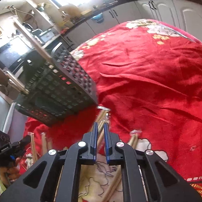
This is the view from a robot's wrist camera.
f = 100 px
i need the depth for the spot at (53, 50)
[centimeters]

Roughly 11.5 cm.

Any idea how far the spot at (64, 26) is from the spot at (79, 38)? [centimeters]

Roughly 60.6 cm.

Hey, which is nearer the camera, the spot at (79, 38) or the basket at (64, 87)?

The basket at (64, 87).

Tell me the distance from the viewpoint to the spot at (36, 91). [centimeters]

Roughly 13.7 cm.

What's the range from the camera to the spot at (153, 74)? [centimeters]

Roughly 13.1 cm.

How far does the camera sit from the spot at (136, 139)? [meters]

Roughly 0.112 m.

